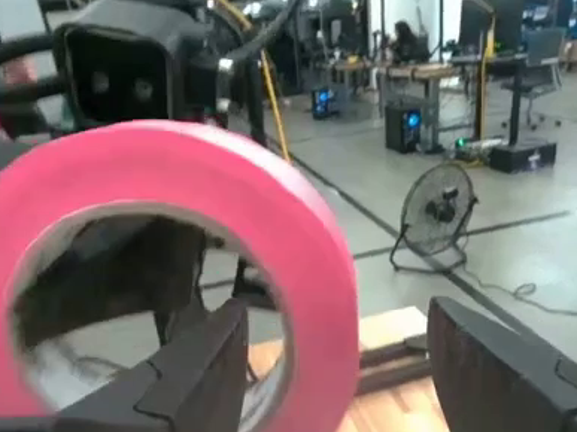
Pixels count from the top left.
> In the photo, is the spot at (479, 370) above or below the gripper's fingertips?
The spot at (479, 370) appears below the gripper's fingertips in the photo.
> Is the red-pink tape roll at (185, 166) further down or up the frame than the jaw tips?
In the frame, the red-pink tape roll at (185, 166) appears further up.
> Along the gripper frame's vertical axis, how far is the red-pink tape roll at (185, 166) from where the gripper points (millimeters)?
The gripper should go 29 mm up.
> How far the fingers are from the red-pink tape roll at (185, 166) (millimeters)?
Looks like 56 mm.
